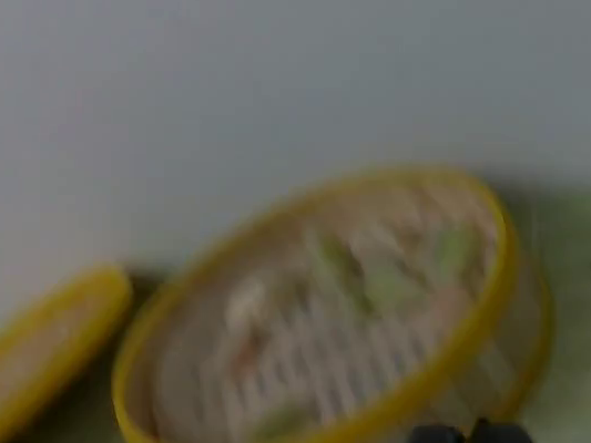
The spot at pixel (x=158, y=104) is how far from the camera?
706 mm or so.
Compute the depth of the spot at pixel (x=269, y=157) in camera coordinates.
I'd estimate 715 mm.
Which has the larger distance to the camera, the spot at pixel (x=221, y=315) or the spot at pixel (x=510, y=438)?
Farther: the spot at pixel (x=221, y=315)
